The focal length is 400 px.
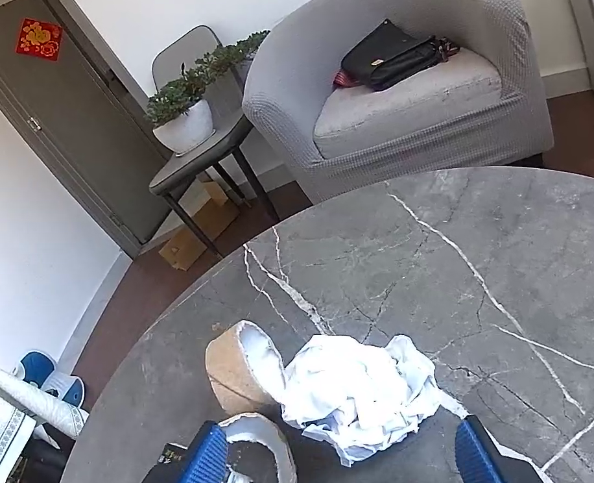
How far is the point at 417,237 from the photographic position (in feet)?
0.752

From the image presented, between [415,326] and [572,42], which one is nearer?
[415,326]

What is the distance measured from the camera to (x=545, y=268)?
0.533 feet

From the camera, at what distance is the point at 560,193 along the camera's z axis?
0.192 m

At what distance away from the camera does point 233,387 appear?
0.540 feet

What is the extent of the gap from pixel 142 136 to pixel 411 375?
2.840 meters

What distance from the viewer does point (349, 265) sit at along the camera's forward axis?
9.65 inches

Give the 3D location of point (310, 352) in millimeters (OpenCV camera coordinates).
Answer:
(5, 41, 145)

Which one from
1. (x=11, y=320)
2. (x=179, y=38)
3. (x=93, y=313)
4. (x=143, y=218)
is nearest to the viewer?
(x=179, y=38)

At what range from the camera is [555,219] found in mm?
181

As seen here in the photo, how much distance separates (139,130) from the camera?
2.600 metres

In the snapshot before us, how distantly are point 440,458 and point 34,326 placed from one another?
7.165ft

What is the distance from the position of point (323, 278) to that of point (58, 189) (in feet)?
7.636

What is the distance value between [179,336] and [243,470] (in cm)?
14.6

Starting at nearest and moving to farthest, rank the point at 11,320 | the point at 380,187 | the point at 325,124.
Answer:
the point at 380,187
the point at 325,124
the point at 11,320

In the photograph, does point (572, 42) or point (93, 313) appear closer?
point (572, 42)

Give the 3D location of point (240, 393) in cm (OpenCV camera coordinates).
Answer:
(-2.6, 6.5, 16.3)

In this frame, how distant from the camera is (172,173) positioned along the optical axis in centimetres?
132.3

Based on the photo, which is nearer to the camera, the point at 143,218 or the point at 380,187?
the point at 380,187

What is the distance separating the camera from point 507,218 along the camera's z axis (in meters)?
0.201

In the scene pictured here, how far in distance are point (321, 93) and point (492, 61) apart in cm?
51.8

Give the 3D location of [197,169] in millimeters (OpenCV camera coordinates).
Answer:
(-329, -243, 1280)

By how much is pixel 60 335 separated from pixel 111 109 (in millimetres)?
1508
